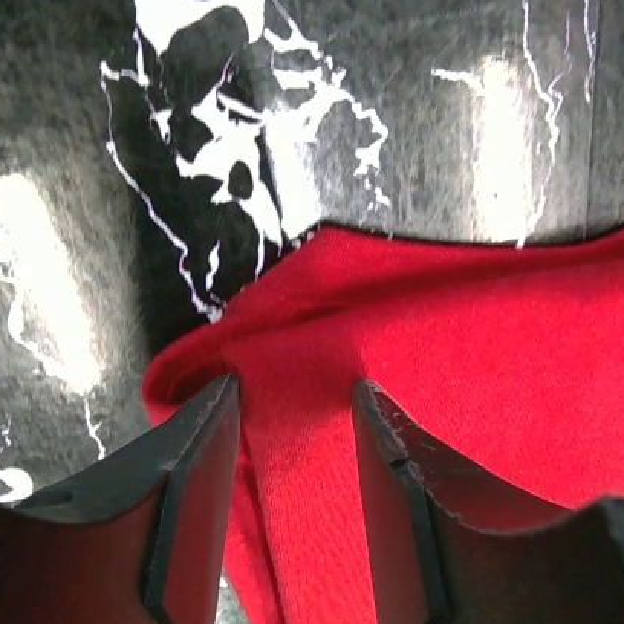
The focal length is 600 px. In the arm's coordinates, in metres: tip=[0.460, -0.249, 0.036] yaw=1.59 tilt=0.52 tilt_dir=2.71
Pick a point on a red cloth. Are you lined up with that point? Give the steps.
Red cloth: pixel (618, 363)
Spot straight below the gripper: (293, 391)
Offset right in the picture ~ 0.090 m
Offset up in the picture ~ 0.002 m
Picture right, in the arm's axes = (cos(yaw), sin(yaw)) = (cos(1.59), sin(1.59)) = (-0.019, 1.000)
Picture up, in the arm's axes = (-sin(yaw), cos(yaw)) = (-1.000, -0.019)
Move = offset right * picture right + offset up * picture up = 0.090 * (-0.019, 1.000) + 0.002 * (-1.000, -0.019) = (-0.004, 0.090) m
New position = tip + move = (0.460, -0.249) + (-0.004, 0.090) = (0.456, -0.159) m
Distance to move = sqrt((-0.004)**2 + 0.090**2) = 0.090 m
Lined up (within 0.02 m)? 0.090 >= 0.02, so no
